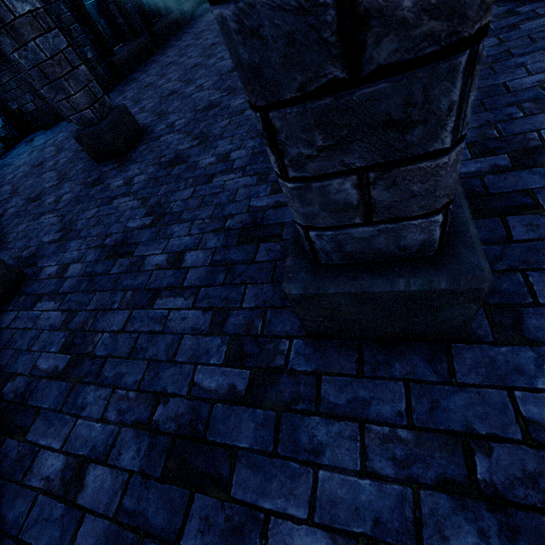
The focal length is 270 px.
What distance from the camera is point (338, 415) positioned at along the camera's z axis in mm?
1225

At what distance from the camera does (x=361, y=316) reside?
1.15 m

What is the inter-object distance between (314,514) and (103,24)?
13.3 metres

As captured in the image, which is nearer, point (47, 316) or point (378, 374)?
point (378, 374)

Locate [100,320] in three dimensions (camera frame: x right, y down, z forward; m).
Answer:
(-1.38, 0.38, 2.18)

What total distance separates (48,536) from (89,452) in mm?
353

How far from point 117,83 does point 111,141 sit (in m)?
6.60

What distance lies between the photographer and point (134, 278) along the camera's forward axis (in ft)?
7.73

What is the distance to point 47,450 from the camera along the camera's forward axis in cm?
163

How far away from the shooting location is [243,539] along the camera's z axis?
3.55ft

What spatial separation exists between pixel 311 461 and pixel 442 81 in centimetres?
135

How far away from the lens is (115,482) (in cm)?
138

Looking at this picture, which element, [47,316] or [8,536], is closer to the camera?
[8,536]

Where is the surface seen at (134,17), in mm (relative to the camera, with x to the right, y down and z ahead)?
(-4838, -8972, 9586)

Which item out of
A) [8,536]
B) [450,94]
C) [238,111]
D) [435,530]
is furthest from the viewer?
[238,111]

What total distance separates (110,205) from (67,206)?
104 centimetres

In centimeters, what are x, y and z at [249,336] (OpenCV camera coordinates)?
(-13, 38, 162)

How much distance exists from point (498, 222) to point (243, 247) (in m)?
1.59

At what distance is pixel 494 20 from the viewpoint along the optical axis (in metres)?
2.90

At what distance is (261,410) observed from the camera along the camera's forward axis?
4.43ft

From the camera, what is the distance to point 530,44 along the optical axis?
2408 millimetres

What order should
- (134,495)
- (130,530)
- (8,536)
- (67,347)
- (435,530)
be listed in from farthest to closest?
(67,347)
(8,536)
(134,495)
(130,530)
(435,530)
